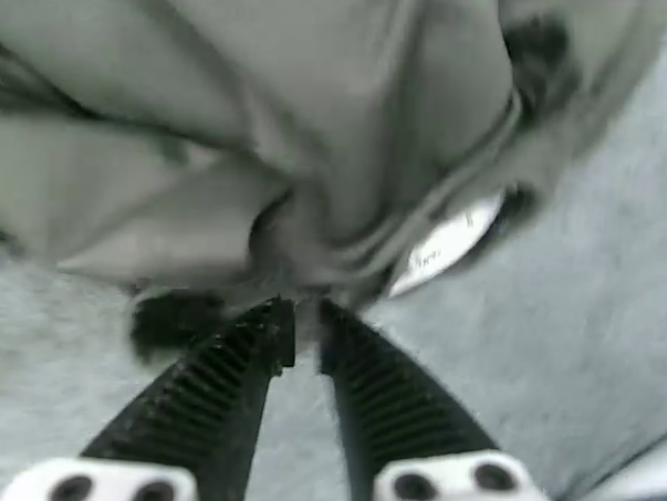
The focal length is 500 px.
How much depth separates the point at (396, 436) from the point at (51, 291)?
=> The range offset of the point at (51, 291) beyond the point at (396, 436) is 9 cm.
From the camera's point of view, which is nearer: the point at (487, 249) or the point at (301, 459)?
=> Measured from the camera, the closer of the point at (487, 249) and the point at (301, 459) is the point at (487, 249).
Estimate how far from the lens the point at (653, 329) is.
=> From the viewpoint of this photo, the point at (653, 329) is 19 cm away.
